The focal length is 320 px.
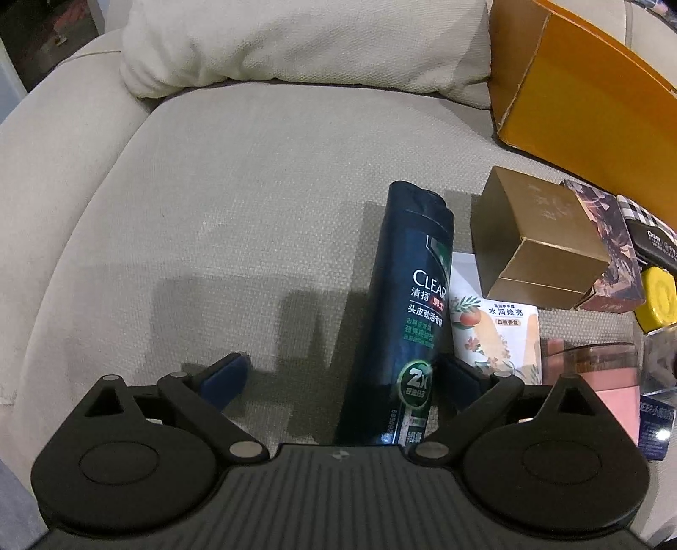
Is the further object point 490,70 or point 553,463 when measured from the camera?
point 490,70

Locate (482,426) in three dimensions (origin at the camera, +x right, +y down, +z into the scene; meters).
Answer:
(0.035, 0.036, 0.066)

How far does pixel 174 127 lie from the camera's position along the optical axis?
0.247 m

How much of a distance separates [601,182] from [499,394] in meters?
0.238

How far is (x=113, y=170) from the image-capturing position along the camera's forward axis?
9.24 inches

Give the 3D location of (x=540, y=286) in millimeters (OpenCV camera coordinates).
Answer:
(97, 2, 133)

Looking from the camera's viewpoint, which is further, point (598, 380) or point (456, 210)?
point (456, 210)

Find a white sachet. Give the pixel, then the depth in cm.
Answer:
(495, 334), 13.5 cm

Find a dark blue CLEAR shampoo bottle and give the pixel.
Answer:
(410, 305)

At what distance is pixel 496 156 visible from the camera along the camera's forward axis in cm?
21.0

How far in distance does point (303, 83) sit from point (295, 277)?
210 millimetres

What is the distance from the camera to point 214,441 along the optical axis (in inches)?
2.39

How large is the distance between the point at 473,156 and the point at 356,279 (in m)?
0.137

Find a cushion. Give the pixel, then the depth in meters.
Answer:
(304,42), 0.217 meters

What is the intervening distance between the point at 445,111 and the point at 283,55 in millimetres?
156

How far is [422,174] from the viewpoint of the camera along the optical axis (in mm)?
202

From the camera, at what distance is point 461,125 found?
0.742ft

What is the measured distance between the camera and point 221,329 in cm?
16.2

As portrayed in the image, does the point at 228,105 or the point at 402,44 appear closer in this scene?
the point at 402,44

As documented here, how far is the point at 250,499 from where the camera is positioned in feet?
0.146

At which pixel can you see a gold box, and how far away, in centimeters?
[533, 240], 11.3 centimeters
